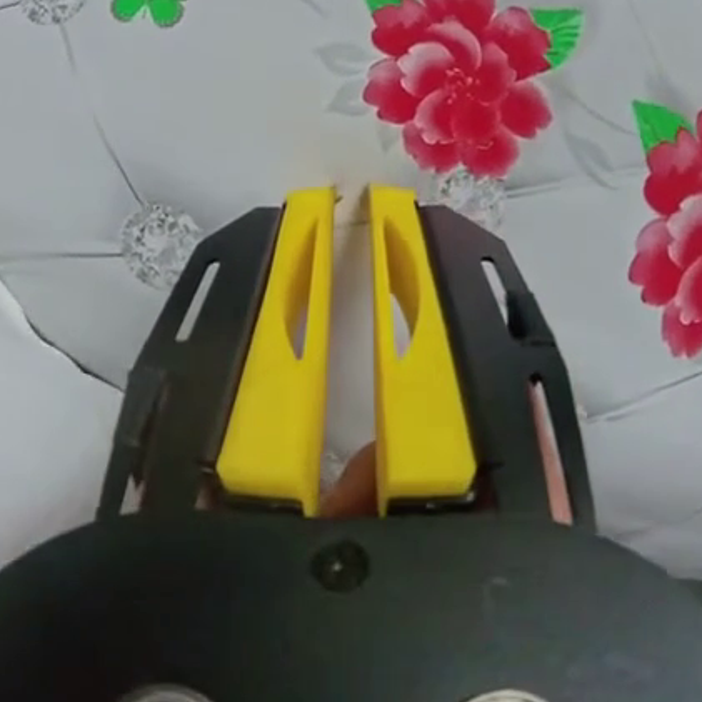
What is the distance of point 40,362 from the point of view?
0.22 m

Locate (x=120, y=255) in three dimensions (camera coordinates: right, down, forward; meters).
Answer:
(-0.106, -0.039, 0.196)

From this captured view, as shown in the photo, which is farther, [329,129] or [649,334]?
[649,334]

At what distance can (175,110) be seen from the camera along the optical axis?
173 mm

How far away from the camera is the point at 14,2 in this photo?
0.462 feet

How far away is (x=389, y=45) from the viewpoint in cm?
17.2

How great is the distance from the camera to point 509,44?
0.18 m

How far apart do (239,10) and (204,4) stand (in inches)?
0.65

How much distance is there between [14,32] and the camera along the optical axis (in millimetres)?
147

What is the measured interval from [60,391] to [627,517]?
1.191ft

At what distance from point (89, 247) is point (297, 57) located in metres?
0.13

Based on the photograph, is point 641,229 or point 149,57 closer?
point 149,57

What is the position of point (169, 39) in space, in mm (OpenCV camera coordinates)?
(-80, -131, 160)

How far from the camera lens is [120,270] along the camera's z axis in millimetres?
199

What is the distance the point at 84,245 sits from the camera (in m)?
0.19

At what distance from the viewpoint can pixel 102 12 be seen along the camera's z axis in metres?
0.15

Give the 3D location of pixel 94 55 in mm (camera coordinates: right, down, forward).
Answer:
(-116, -125, 158)

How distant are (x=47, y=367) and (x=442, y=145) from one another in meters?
0.23

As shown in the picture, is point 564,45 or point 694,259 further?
point 694,259

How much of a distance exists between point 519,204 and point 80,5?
230mm
